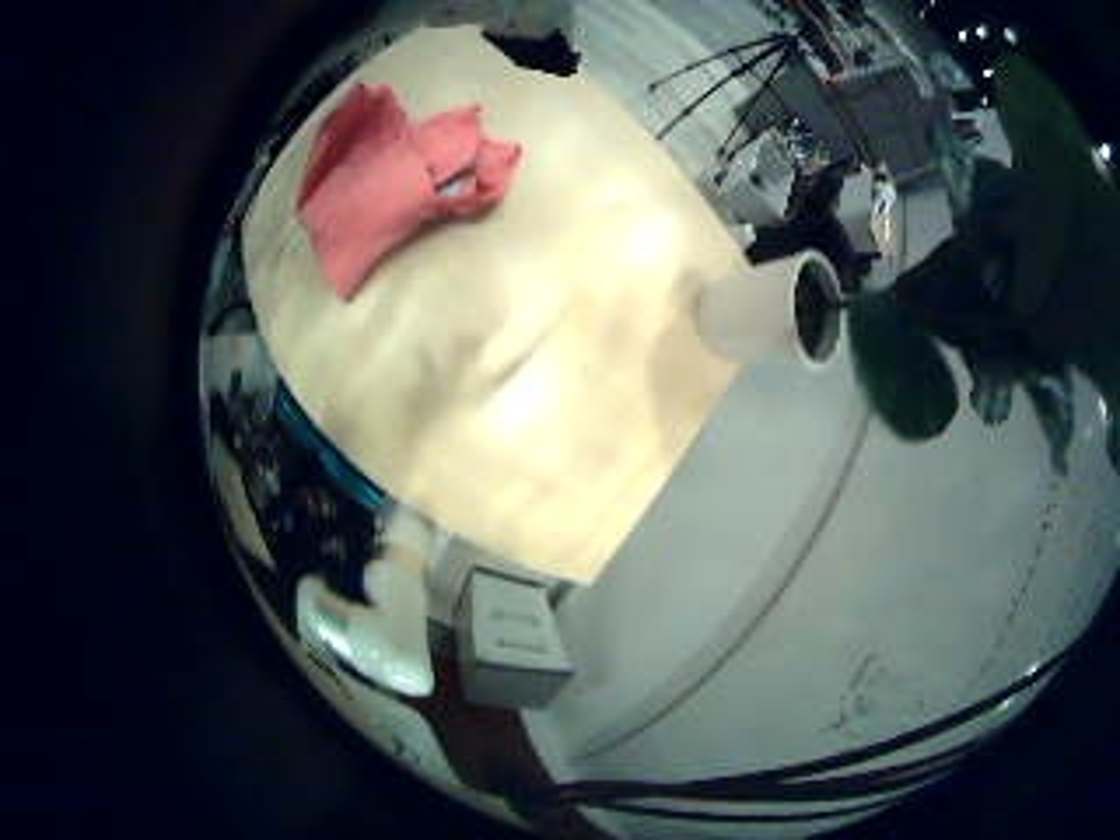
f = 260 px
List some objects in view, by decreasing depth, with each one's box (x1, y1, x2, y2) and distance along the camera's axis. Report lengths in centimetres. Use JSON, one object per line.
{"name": "small white box", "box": [718, 133, 794, 224], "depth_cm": 134.5}
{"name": "white cup", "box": [693, 248, 840, 368], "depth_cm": 33.7}

